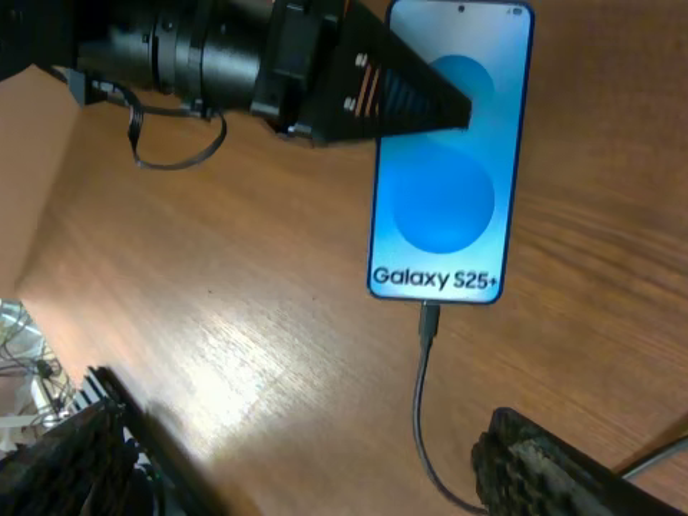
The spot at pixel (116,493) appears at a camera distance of 8.8 centimeters.
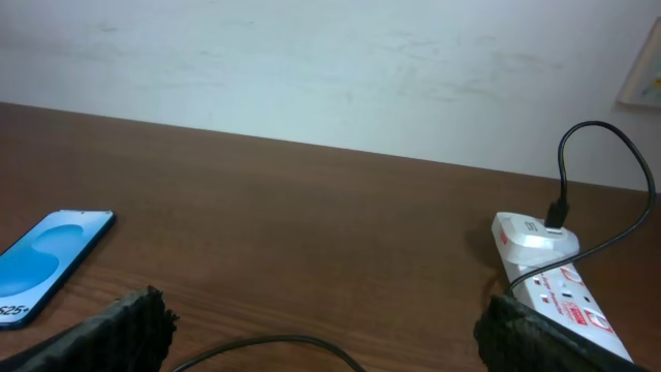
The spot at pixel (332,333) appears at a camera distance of 28.4 centimeters.
